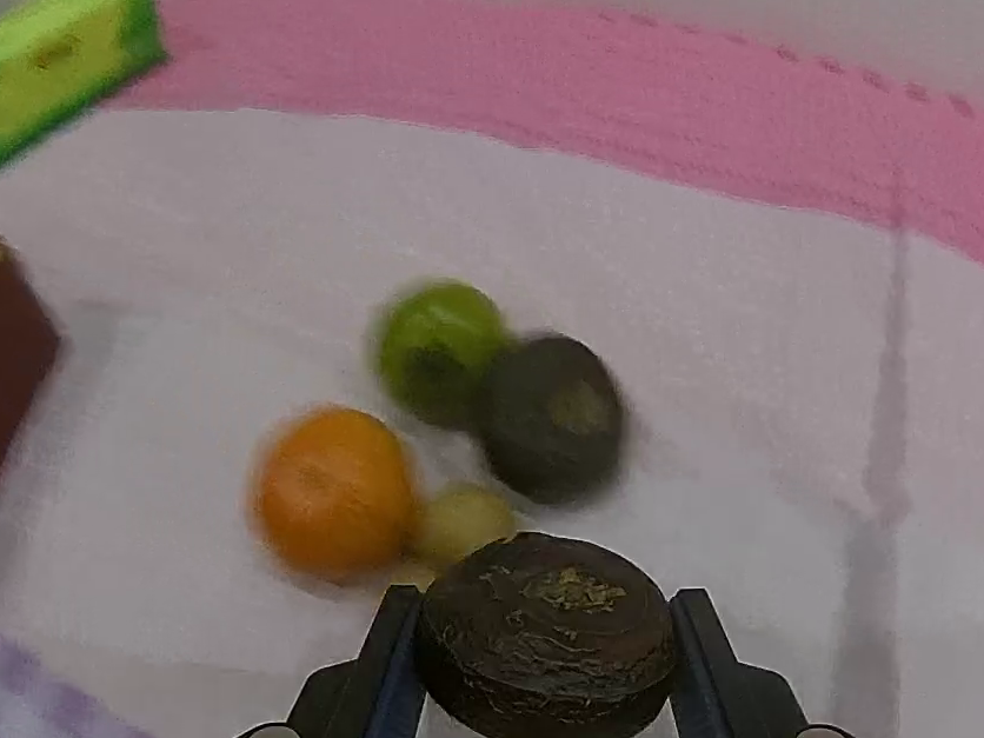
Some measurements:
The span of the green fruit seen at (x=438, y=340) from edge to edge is 3.0 cm.
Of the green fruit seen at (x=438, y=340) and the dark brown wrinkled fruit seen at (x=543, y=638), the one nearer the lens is the dark brown wrinkled fruit.
